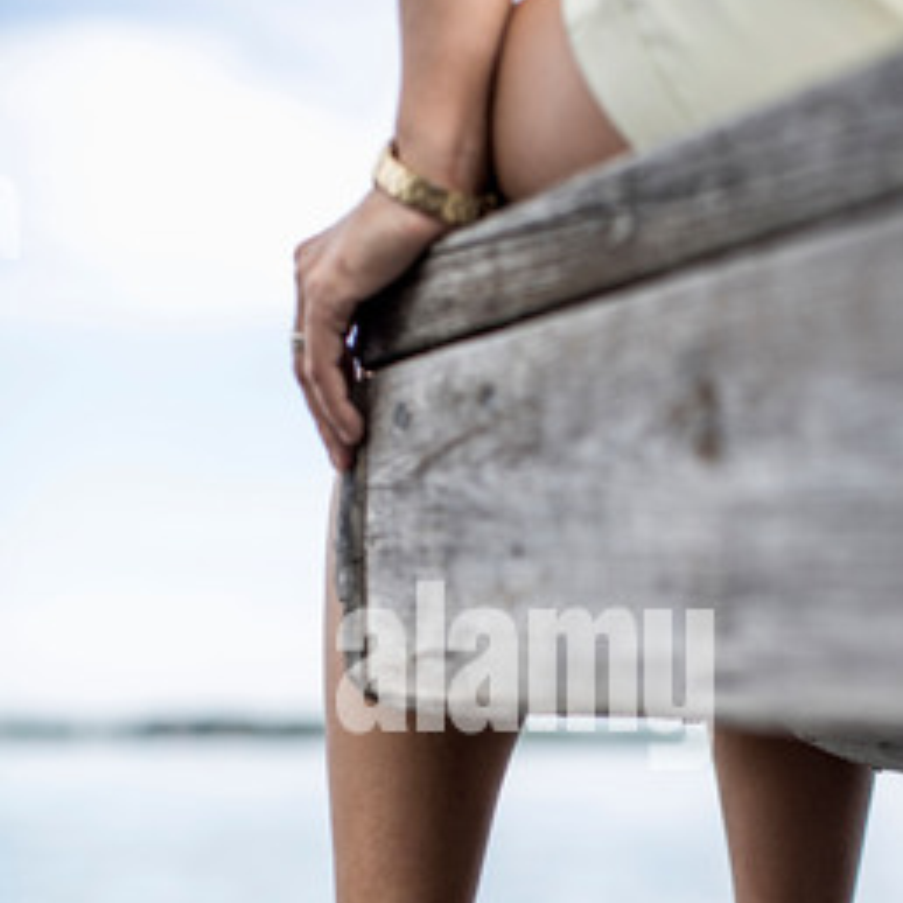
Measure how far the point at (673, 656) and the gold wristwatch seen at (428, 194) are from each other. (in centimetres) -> around 39.6 cm
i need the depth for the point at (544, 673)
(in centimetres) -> around 138.3 cm
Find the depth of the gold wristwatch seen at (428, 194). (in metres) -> around 1.581 m
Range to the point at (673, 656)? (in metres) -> around 1.288 m
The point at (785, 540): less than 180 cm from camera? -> yes
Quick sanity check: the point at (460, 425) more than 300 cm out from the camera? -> no
